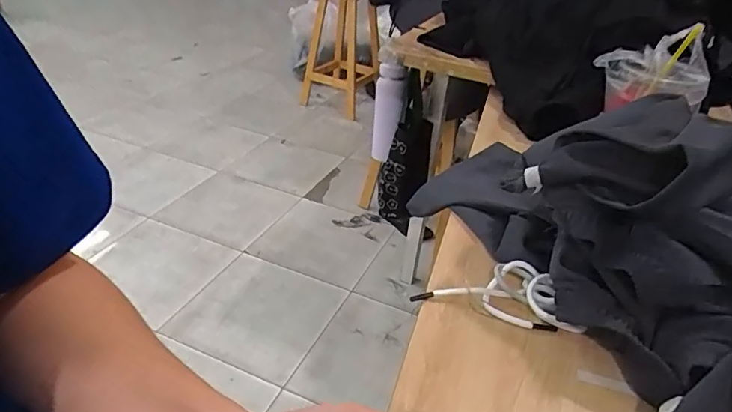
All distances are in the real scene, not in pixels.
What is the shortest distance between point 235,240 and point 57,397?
1.51 metres

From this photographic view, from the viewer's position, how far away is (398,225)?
189.0cm

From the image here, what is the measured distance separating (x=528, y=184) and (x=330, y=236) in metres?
1.44

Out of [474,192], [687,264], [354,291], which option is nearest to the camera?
[687,264]

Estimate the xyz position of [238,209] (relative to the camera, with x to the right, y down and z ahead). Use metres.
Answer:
(-0.468, 0.012, 1.879)

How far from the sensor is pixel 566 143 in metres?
0.47

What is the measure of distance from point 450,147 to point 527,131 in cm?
122.2

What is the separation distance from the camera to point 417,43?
1.10 m

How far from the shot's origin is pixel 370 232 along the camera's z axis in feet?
6.26

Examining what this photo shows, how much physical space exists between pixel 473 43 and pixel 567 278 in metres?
0.74

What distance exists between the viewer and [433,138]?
4.426 ft

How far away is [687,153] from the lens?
386mm

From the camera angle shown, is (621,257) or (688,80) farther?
(688,80)

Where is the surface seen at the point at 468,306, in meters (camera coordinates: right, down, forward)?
(0.100, 0.097, 0.500)

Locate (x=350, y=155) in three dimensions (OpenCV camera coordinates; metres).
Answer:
(-0.076, -0.249, 2.524)

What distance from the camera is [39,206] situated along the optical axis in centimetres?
29.8

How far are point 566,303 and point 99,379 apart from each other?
1.171 feet

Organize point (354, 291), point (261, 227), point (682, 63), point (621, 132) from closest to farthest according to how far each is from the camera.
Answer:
point (621, 132) < point (682, 63) < point (354, 291) < point (261, 227)

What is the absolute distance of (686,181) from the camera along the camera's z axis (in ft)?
1.27

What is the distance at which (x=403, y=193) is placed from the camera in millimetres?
1395

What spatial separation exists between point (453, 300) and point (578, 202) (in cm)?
14.8

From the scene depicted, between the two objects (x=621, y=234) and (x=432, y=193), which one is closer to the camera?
(x=621, y=234)

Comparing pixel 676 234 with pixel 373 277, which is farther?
pixel 373 277
